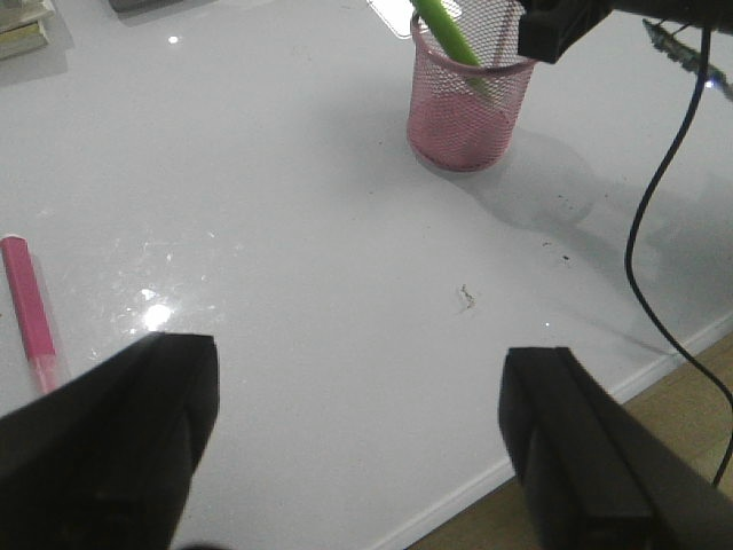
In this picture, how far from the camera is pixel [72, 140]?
The camera is 43.7cm from pixel [72, 140].
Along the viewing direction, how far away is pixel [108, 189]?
Maybe 41.2cm.
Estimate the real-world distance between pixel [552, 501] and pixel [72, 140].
45.3cm
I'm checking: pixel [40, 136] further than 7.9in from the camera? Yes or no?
yes
